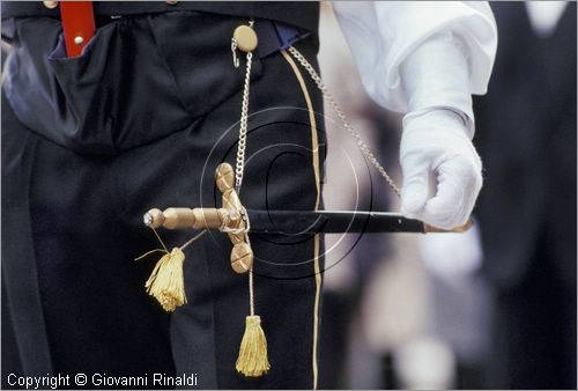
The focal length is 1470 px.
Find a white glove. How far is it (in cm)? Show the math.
Position in the image: (439, 133)
Opposite edges: (437, 34), (442, 226)
Size in the image = sqrt((442 - 437)^2 + (226 - 34)^2) = 192 px
Real size: about 23.2 cm
Depth = focal length * real size / size in the image = 1470 * 23.2 / 192 = 177.6 cm
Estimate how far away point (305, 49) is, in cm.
182.3
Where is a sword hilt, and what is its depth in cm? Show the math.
Position in the image: (214, 219)
Opposite edges: (150, 209), (246, 231)
Size in the image = sqrt((246 - 150)^2 + (231 - 209)^2) = 98 px
Real size: about 11.5 cm
Depth = focal length * real size / size in the image = 1470 * 11.5 / 98 = 172.5 cm
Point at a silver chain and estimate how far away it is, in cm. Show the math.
Position in the image: (243, 120)
Opposite edges: (238, 192), (252, 21)
Size in the image = sqrt((252 - 238)^2 + (192 - 21)^2) = 172 px
Real size: about 20.4 cm
Depth = focal length * real size / size in the image = 1470 * 20.4 / 172 = 174.3 cm
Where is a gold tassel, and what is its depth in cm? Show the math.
Position in the image: (168, 280)
Opposite edges: (165, 310), (172, 249)
Size in the image = sqrt((172 - 165)^2 + (310 - 249)^2) = 61 px
Real size: about 7.1 cm
Depth = focal length * real size / size in the image = 1470 * 7.1 / 61 = 171.1 cm
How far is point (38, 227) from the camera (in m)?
1.819
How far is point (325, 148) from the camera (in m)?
1.793
